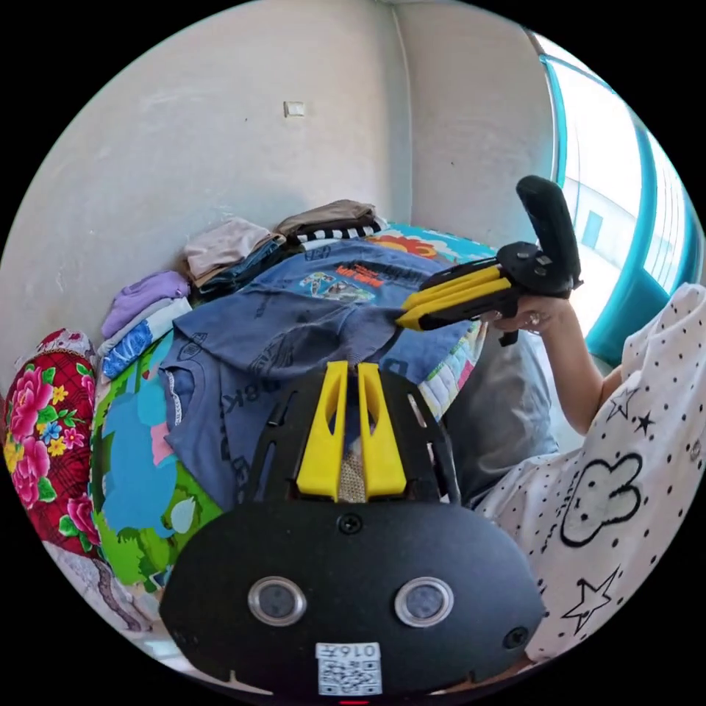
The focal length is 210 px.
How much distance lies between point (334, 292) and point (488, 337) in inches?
16.28

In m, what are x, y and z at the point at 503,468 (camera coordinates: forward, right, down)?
(0.367, 0.340, 0.248)

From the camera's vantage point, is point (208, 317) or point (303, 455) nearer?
point (303, 455)

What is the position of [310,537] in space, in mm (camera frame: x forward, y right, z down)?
(42, -12, 46)

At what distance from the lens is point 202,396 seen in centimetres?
34.9

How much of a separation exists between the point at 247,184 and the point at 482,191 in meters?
1.651

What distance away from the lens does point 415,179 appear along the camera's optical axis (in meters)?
1.413

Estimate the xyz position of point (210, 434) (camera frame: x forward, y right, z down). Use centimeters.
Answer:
(29.3, -24.8, 12.9)

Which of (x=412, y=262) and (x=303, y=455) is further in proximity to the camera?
(x=412, y=262)

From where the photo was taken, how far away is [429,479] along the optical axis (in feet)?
0.199

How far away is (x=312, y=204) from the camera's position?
1040 mm

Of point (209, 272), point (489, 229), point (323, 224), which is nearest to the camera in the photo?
point (209, 272)

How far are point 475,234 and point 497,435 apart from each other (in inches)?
69.06

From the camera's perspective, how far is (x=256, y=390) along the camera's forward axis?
34.5 cm

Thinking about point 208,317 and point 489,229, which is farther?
point 489,229

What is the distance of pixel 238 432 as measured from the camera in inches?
11.56

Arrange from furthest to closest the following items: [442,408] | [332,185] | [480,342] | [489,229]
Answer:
[489,229] → [332,185] → [480,342] → [442,408]

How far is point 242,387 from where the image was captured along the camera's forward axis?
0.354 meters

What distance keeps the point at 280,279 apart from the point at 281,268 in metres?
0.066

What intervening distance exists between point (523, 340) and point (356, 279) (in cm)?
47.5

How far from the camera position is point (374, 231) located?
0.811 metres

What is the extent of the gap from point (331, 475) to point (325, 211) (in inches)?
43.66

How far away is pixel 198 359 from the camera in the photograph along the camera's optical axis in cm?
42.1
